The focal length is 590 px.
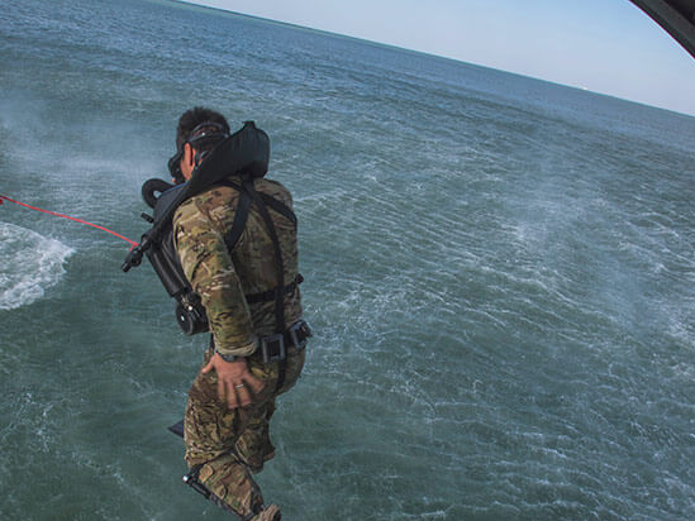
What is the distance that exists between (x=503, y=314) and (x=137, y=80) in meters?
29.9

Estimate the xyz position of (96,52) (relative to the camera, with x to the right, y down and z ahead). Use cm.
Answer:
(-1832, -1501, 4546)

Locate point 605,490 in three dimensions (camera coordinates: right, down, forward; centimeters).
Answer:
(388, 346, 848)

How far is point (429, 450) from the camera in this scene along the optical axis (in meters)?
8.68

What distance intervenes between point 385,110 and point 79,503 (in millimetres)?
41875

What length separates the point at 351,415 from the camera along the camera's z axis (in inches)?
361

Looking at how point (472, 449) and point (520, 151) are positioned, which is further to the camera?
point (520, 151)

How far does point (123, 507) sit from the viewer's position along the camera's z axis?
7018 millimetres

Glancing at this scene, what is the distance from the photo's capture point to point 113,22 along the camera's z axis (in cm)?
8354

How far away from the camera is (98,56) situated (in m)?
43.4

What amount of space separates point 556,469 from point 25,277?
406 inches

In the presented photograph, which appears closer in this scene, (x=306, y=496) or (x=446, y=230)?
(x=306, y=496)

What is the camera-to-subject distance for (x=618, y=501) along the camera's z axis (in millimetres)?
8321

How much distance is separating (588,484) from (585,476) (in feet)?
0.64

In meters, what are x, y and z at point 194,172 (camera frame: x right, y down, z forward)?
(-1.00, -0.56, 3.98)

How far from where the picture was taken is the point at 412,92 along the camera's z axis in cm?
6908

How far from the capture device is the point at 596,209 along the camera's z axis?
2579 cm

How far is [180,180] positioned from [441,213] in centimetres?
1629

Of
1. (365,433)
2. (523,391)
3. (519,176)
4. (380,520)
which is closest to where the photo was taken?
(380,520)

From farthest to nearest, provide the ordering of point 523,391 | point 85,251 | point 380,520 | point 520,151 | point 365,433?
point 520,151 → point 85,251 → point 523,391 → point 365,433 → point 380,520

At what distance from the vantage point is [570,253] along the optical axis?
733 inches

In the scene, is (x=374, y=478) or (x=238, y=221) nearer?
(x=238, y=221)

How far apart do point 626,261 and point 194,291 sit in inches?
716
